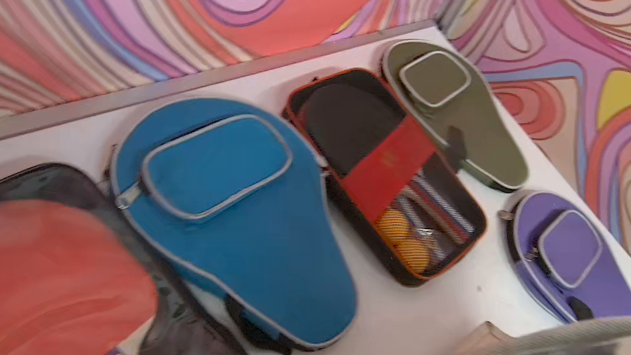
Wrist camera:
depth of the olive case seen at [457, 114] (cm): 68.4
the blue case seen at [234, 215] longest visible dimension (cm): 28.6
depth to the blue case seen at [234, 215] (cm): 43.1
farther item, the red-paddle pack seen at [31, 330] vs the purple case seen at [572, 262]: purple case
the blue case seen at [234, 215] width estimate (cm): 18.9
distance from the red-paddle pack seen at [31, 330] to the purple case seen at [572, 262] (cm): 61.1
